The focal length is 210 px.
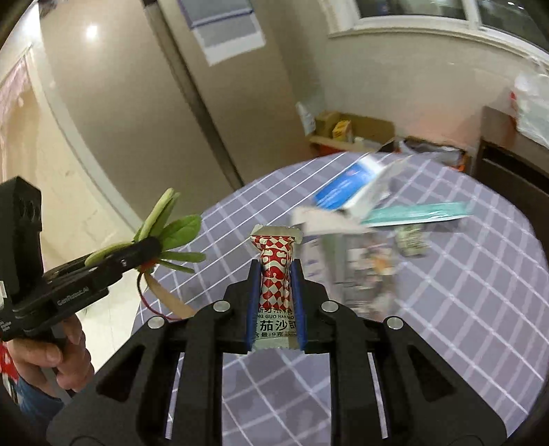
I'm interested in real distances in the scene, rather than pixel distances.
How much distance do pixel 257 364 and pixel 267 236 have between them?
0.132 meters

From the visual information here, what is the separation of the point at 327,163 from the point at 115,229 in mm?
1855

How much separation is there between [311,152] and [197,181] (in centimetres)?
68.2

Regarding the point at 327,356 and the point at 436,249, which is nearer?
the point at 327,356

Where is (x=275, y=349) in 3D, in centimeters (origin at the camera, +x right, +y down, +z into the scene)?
(0.1, 12.0, 17.7)

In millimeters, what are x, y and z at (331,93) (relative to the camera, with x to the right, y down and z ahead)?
(364, -822, 1148)

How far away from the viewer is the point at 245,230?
0.985 ft

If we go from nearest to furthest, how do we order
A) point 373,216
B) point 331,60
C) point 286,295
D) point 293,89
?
point 286,295
point 373,216
point 331,60
point 293,89

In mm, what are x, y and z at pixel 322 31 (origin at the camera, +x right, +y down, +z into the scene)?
(270, -1072, 818)

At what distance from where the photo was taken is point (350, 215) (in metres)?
0.219

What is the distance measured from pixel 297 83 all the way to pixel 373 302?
1552 millimetres

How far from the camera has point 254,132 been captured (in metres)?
0.886

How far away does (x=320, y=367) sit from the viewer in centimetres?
15.2

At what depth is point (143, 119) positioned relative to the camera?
22.72 inches

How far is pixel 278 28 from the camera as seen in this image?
0.983 metres

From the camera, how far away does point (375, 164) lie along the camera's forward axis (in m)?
0.280

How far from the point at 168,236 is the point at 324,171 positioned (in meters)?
0.257

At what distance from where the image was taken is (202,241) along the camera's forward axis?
0.314 metres

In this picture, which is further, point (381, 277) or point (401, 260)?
point (401, 260)

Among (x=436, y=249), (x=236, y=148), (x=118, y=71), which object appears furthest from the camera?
(x=236, y=148)

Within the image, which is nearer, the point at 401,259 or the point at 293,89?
the point at 401,259

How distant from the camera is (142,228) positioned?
15.4 cm

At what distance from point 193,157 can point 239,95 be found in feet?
1.040
